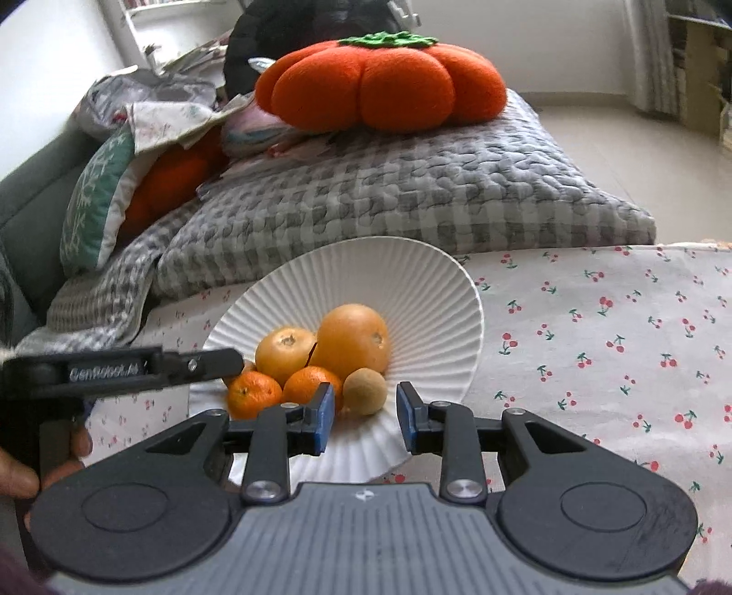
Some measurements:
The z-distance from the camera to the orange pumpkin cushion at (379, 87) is 32.0 cm.
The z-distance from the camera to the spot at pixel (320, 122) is 36.7 cm.
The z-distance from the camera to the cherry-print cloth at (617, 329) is 19.4 cm.
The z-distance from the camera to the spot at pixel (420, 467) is 18.1 cm.
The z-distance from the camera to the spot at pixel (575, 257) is 24.3 cm.
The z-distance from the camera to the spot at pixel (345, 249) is 28.8 cm.
